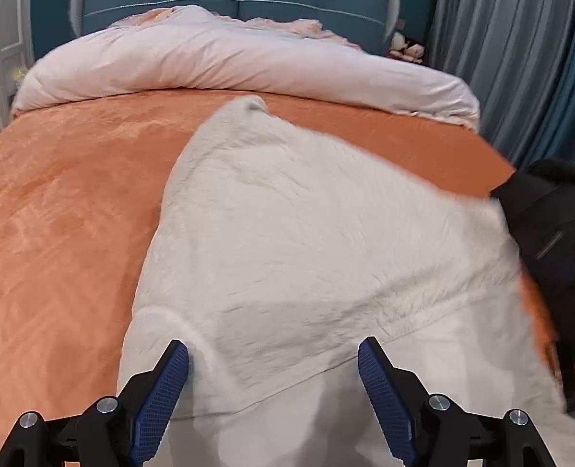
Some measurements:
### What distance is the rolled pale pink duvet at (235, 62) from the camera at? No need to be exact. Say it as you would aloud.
Seventy-one centimetres

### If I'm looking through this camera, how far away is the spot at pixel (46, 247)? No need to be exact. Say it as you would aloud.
Twenty-eight centimetres

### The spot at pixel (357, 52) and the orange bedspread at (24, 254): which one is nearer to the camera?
The orange bedspread at (24, 254)

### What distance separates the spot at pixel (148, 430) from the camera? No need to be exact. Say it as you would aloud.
Six centimetres

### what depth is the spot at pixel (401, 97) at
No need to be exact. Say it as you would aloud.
Eighty-four centimetres

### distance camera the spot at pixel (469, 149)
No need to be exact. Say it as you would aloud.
Seventy-nine centimetres

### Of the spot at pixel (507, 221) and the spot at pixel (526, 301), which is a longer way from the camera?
The spot at pixel (507, 221)

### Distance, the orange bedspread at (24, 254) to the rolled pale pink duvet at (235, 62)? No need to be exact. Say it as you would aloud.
Sixty-nine centimetres

